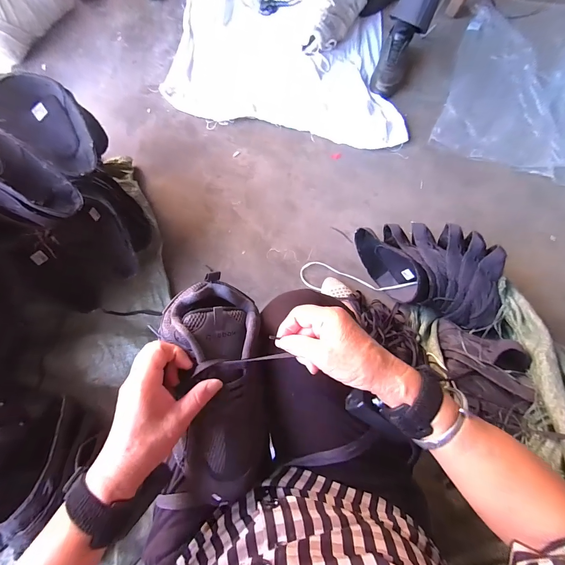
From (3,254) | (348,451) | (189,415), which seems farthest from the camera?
(3,254)

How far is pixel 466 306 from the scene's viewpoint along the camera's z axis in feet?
2.34

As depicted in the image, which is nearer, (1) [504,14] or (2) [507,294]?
(2) [507,294]

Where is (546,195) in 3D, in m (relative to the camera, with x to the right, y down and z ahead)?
(0.870, -0.286, 0.972)

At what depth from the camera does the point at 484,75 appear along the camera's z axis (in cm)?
112.0

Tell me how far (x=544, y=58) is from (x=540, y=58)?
15mm

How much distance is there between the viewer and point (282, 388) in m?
0.36

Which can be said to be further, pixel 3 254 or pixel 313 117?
pixel 313 117

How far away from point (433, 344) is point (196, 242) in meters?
0.69

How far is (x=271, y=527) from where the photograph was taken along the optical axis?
0.866 feet

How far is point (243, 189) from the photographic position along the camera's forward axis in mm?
921

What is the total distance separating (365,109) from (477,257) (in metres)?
0.63

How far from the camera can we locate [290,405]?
357mm

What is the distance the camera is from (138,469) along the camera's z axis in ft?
0.87

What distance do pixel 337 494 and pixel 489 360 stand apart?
1.744 feet

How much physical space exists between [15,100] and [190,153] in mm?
438

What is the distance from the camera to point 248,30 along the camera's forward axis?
1128 mm

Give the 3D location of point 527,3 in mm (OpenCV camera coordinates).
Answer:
(983, -1120, 1185)

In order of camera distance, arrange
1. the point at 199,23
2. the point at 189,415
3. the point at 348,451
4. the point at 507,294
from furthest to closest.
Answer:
the point at 199,23
the point at 507,294
the point at 348,451
the point at 189,415

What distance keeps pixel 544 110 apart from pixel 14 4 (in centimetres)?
183.1

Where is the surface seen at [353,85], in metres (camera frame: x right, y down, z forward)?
(0.246, -0.689, 1.032)

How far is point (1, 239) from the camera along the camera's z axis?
24.62 inches

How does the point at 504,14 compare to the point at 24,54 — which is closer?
the point at 24,54
